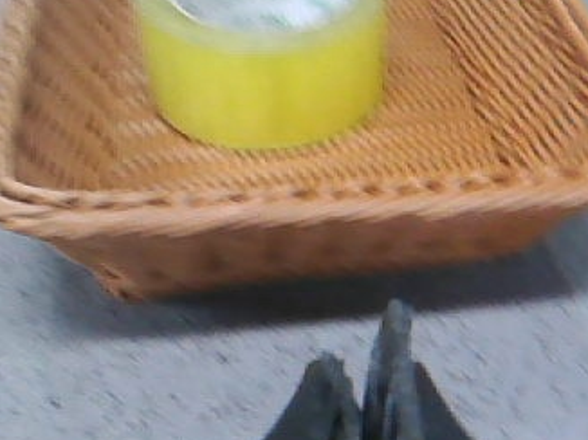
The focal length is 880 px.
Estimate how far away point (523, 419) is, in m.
0.300
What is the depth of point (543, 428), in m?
0.298
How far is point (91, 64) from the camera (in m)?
0.408
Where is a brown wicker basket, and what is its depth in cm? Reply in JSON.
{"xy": [556, 101], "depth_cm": 37.4}
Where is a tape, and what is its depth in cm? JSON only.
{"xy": [260, 36], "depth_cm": 35.9}
